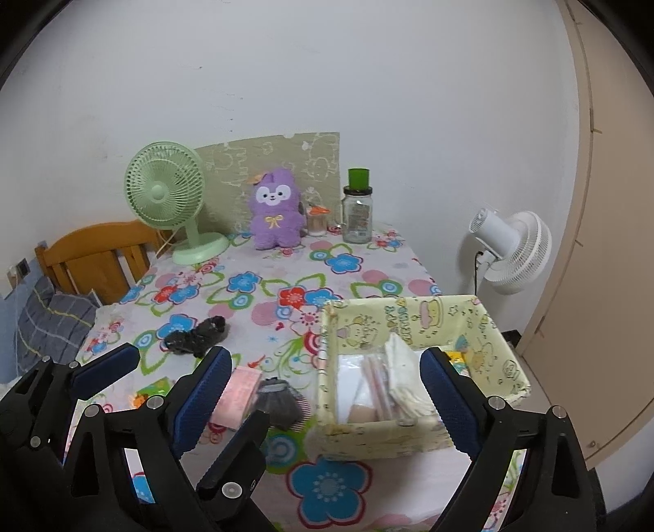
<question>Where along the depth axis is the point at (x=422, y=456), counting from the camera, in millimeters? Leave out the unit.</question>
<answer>205</answer>
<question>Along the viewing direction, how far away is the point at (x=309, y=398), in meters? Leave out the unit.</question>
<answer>0.282</answer>
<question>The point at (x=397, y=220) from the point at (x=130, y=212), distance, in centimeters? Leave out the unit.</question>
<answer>90.6</answer>
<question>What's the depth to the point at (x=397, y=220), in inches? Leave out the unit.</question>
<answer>29.9</answer>
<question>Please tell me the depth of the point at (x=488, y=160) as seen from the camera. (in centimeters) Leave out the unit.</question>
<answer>64.4</answer>
